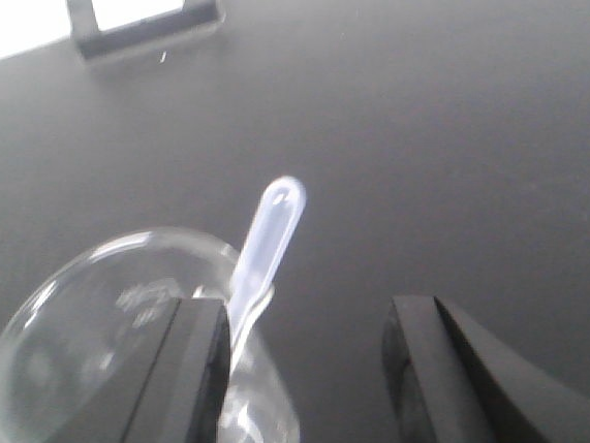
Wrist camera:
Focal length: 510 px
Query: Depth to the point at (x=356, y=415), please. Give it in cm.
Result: Approximately 22.3 cm
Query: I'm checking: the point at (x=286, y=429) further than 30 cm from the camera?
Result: No
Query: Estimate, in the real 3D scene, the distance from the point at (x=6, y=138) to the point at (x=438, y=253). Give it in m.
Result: Approximately 0.397 m
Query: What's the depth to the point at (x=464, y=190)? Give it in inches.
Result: Approximately 11.9 in
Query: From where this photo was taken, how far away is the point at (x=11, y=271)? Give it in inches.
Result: Approximately 13.3 in
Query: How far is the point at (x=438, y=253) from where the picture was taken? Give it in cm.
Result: Approximately 27.3 cm
